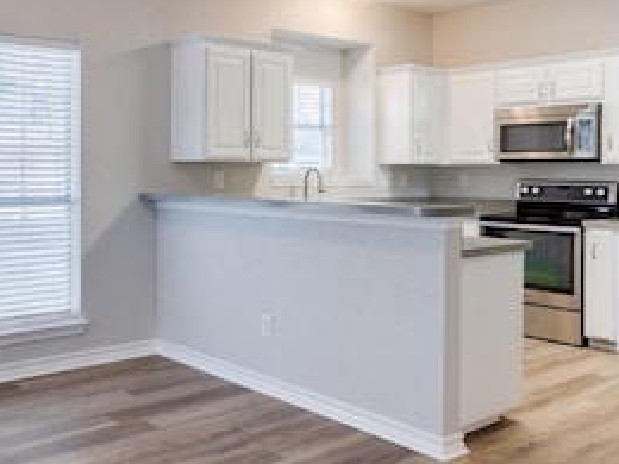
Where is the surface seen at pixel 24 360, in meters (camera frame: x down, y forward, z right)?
(0.80, 4.18, -1.74)

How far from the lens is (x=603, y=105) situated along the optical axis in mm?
5870

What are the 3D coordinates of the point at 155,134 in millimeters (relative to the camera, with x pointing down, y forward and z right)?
(-675, 4795, -1066)

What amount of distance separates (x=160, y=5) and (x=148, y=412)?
2713 mm

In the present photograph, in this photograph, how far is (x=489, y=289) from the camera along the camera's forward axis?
12.3 ft

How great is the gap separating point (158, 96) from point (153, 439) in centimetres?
237

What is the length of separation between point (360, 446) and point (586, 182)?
3638 millimetres

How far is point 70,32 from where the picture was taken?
4.24m

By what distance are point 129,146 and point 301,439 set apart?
2.20m

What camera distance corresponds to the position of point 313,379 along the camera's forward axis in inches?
158

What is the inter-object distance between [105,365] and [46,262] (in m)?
0.79

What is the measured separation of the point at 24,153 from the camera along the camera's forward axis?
4116mm

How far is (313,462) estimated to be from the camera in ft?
11.0

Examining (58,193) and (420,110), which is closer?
(58,193)

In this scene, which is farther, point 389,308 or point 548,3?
point 548,3

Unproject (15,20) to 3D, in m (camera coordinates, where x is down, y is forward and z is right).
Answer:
(-1.28, 3.96, -1.76)

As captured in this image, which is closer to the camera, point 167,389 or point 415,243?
point 415,243

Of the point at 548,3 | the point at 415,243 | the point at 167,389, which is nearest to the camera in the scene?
the point at 415,243

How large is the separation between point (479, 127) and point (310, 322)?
10.8 ft

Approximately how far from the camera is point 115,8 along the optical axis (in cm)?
448

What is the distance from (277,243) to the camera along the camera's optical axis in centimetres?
410

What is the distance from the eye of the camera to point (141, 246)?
479 cm

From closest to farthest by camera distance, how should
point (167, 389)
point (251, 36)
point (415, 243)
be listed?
point (415, 243) < point (167, 389) < point (251, 36)
